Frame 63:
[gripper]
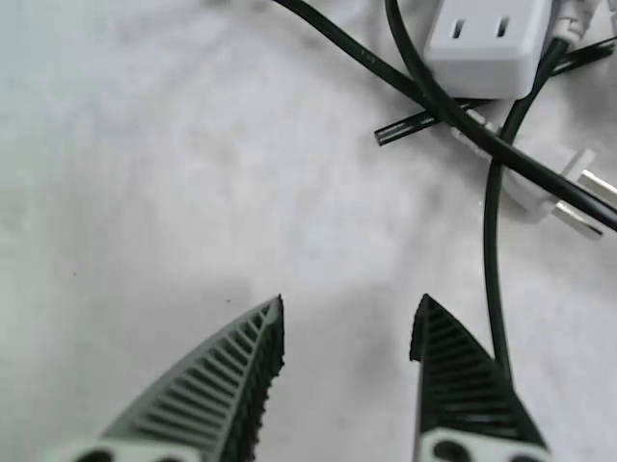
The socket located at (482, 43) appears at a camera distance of 12.0 centimetres.
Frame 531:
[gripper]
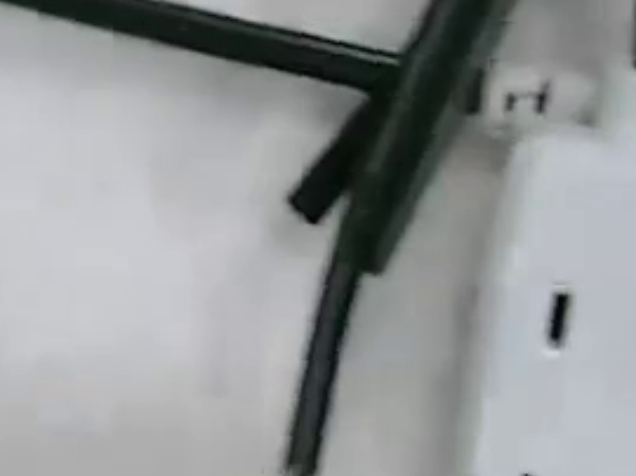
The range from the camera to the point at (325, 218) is 13.0 centimetres.
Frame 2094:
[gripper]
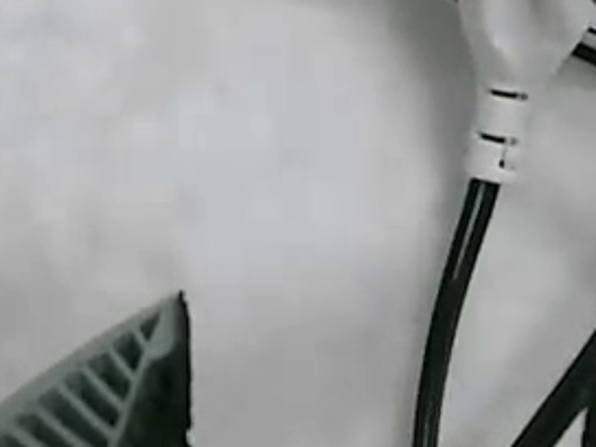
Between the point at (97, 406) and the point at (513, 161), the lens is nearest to the point at (97, 406).
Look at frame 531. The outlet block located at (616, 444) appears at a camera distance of 11.1 centimetres.
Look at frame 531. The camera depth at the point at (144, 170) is 13.4 centimetres.
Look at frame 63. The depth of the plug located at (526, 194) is 12.2 centimetres.
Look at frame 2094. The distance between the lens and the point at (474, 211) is 15.9 centimetres.
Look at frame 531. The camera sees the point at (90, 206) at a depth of 13.6 centimetres.
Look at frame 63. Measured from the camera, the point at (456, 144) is 13.0 centimetres away.
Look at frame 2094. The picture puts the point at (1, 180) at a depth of 17.7 centimetres.
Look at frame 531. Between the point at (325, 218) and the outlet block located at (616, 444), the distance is 4.4 centimetres.
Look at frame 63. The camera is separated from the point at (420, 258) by 12.7 centimetres.
